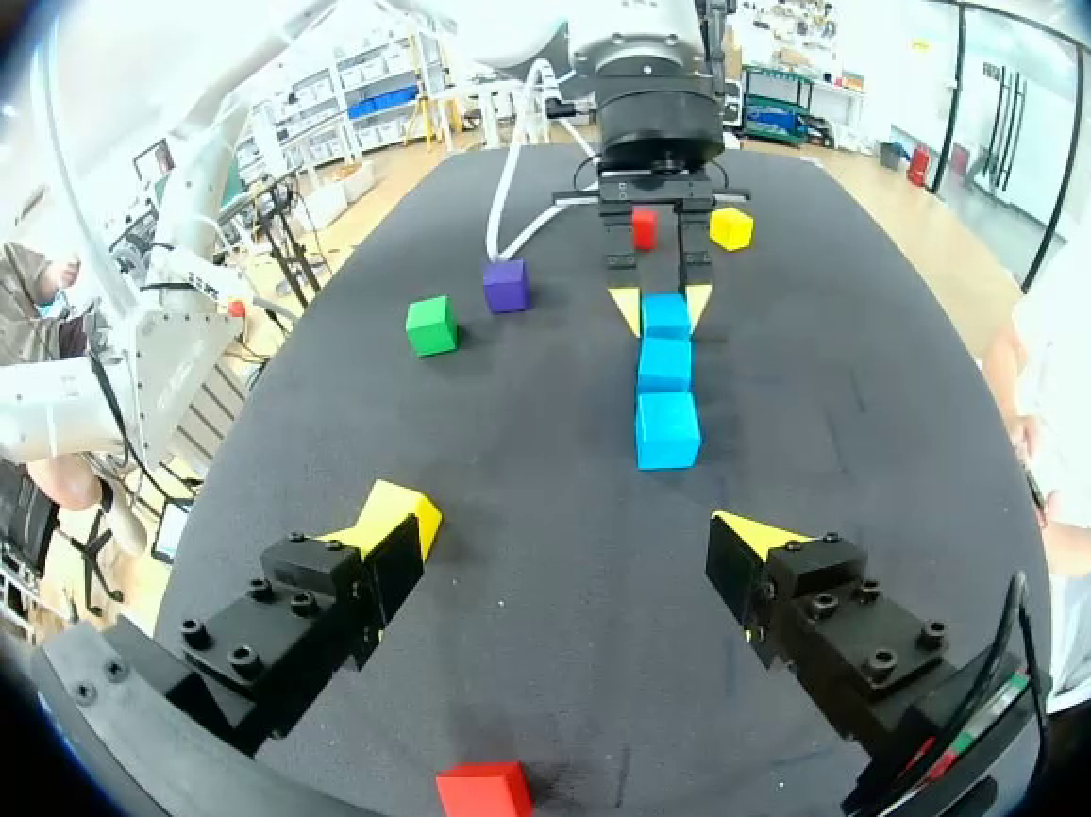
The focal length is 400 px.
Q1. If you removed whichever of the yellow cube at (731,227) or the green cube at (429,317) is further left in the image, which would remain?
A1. The yellow cube.

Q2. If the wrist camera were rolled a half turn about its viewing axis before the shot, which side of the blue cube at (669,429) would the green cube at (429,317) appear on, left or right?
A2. Right.

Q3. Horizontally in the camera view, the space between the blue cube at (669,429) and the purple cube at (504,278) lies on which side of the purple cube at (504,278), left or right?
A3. Right.

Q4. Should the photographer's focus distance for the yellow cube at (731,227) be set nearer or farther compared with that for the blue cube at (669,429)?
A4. Farther.

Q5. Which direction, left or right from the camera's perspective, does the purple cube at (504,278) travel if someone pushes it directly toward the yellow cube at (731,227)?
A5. Right.

